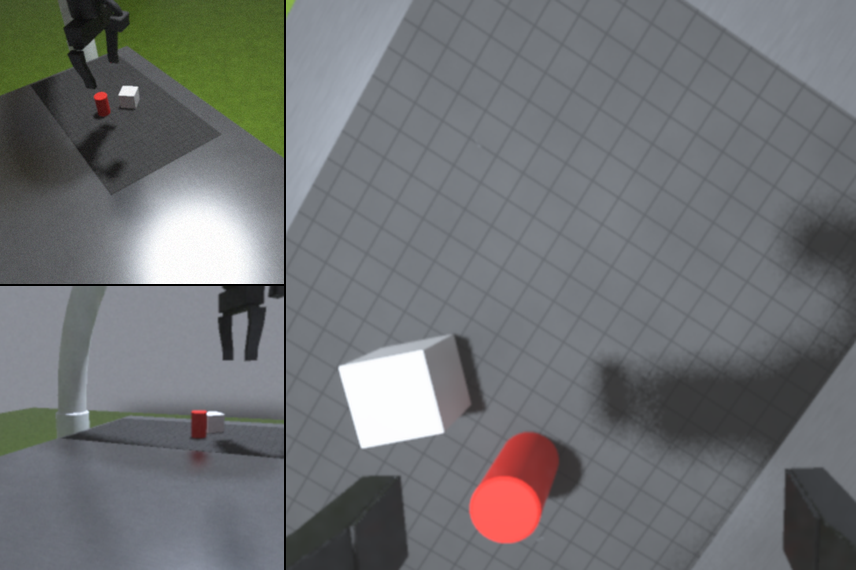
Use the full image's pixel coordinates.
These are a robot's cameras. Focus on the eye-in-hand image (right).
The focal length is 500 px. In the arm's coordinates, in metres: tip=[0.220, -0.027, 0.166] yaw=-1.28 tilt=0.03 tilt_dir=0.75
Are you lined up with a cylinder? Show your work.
Cylinder: at (515, 488)
Spot straight below the gripper: (619, 354)
Offset right in the image ≈ -0.044 m
Offset up in the image ≈ -0.046 m
Image right, in the arm's axes = (cos(yaw), sin(yaw)) = (cos(-1.28), sin(-1.28)) = (0.287, -0.958)
Image up, in the arm's axes = (-sin(yaw), cos(yaw)) = (0.958, 0.287)
Move = offset right × image right + offset up × image up = -0.044 × (0.287, -0.958) + (-0.046) × (0.958, 0.287) = (-0.057, 0.029) m
Goal = tip + move = (0.220, -0.027) + (-0.057, 0.029) = (0.163, 0.002) m
Distance to move = √((-0.057)² + 0.029²) = 0.064 m
Lined up (within 0.02 m)? 0.064 ≥ 0.02, so no
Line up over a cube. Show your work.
Cube: at (405, 391)
Spot straight below the gripper: (619, 354)
Offset right in the image ≈ -0.095 m
Offset up in the image ≈ -0.006 m
Image right, in the arm's axes = (cos(yaw), sin(yaw)) = (cos(-1.28), sin(-1.28)) = (0.287, -0.958)
Image up, in the arm's axes = (-sin(yaw), cos(yaw)) = (0.958, 0.287)
Move = offset right × image right + offset up × image up = -0.095 × (0.287, -0.958) + (-0.006) × (0.958, 0.287) = (-0.033, 0.089) m
Goal = tip + move = (0.220, -0.027) + (-0.033, 0.089) = (0.187, 0.062) m
Distance to move = √((-0.033)² + 0.089²) = 0.095 m
Lined up before the move (within 0.02 m)? 0.095 ≥ 0.02, so no
